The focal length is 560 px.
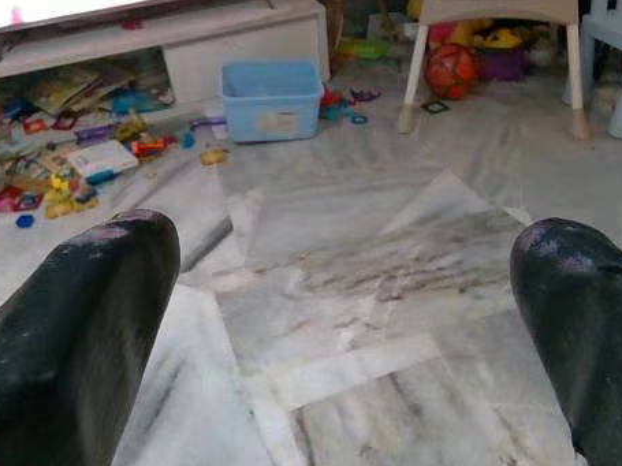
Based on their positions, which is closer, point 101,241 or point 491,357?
point 101,241

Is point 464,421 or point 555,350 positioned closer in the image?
point 555,350

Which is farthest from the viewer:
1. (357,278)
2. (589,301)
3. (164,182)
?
(164,182)

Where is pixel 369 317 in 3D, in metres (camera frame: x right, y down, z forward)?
(0.120, 0.173, 1.154)

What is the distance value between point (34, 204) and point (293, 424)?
103.3cm

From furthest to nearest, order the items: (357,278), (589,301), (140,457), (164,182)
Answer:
(164,182) → (357,278) → (140,457) → (589,301)

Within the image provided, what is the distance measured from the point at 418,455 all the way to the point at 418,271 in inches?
16.83

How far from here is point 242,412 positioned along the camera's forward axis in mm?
1013

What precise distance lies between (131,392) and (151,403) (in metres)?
1.029

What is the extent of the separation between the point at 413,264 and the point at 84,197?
3.073 feet

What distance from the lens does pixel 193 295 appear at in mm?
1246

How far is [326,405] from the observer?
1.011 meters

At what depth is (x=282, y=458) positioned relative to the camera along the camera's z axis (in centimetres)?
94.2

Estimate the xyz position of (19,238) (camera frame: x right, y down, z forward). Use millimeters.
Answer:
(-761, 13, 1459)

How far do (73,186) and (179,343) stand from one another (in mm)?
717

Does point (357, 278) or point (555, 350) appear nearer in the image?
point (555, 350)

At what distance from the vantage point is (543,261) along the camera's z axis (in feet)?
0.303

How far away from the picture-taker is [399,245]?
1316 mm

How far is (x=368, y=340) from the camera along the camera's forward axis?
3.637 feet

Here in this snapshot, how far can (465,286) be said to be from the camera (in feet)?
3.935

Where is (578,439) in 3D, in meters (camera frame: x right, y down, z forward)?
(0.042, 0.032, 0.088)

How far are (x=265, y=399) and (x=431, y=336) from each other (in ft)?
1.122

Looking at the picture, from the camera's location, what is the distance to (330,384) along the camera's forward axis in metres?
1.042
